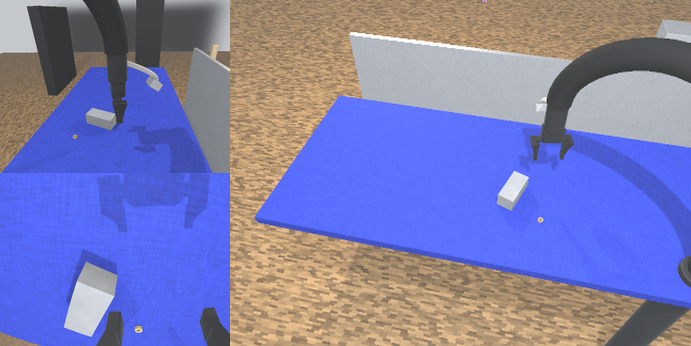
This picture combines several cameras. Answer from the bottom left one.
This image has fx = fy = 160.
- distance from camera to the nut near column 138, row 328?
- roughly 26.6 cm
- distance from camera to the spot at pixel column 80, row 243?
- roughly 20.0 cm
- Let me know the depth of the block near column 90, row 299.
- roughly 19.0 cm
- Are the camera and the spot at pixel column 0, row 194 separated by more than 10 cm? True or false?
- true
